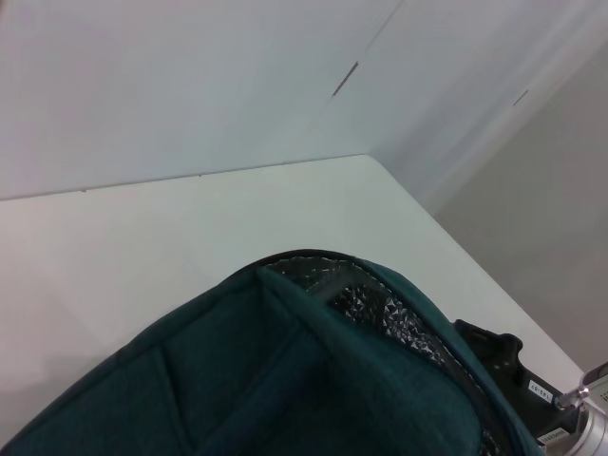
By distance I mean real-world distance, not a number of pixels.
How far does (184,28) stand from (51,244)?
0.573 ft

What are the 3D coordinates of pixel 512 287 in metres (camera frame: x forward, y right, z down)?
(1.679, 0.617, 0.163)

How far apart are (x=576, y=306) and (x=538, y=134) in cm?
48.2

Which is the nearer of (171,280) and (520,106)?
(171,280)

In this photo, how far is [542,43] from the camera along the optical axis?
3.336 ft

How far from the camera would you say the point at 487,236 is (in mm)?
1684

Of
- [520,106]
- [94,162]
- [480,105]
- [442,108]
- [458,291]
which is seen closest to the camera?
[94,162]

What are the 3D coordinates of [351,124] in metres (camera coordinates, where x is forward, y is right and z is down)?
(0.728, 0.068, -0.134)

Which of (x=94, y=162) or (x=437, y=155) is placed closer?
(x=94, y=162)

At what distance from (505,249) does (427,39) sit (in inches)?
44.17

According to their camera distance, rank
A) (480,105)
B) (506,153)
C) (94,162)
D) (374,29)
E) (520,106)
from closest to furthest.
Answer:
(94,162) → (374,29) → (480,105) → (520,106) → (506,153)

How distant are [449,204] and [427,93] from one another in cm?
94.9

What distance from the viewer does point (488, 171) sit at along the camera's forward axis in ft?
5.39

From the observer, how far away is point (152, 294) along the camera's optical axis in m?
0.43

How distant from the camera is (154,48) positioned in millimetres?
387

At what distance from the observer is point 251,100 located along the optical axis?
51.9 cm

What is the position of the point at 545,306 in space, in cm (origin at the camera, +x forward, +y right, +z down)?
(164.3, 69.6, 21.3)

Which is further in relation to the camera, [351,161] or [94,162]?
[351,161]

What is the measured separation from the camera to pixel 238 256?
0.52m

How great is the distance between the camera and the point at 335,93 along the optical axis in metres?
0.62

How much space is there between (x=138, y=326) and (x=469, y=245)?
4.769 ft

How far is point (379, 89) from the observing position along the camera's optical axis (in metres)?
0.69

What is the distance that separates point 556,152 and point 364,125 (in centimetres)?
99.1
